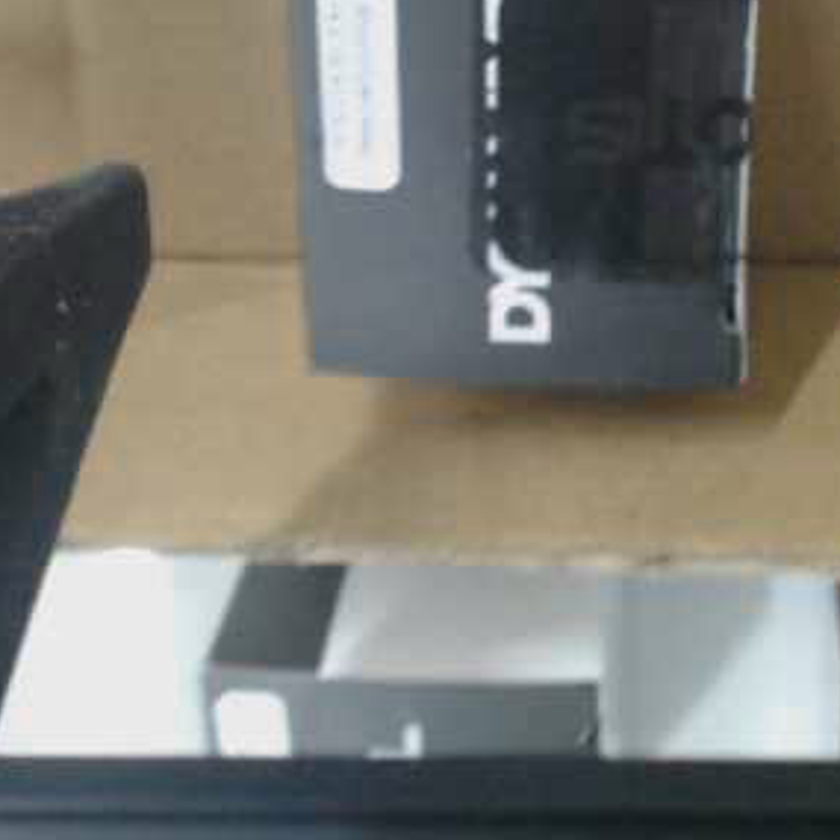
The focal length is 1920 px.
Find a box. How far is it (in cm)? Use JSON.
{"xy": [532, 72], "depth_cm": 19.3}
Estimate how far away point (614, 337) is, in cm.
20.3
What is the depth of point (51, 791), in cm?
7.6
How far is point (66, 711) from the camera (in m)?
0.296
